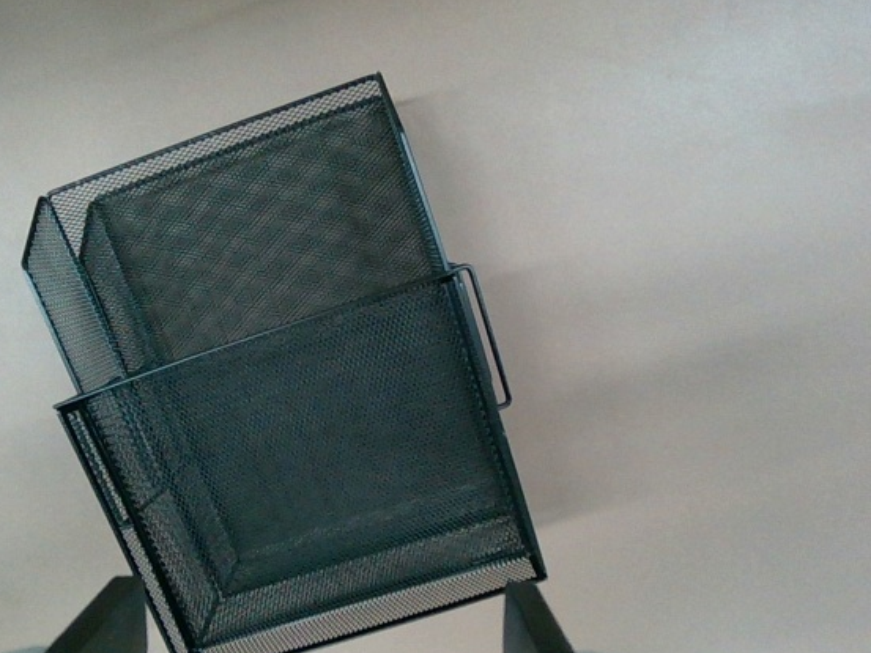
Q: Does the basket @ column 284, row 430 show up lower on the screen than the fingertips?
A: no
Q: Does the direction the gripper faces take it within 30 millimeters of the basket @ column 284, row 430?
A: no
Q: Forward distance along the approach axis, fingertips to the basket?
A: around 341 millimeters
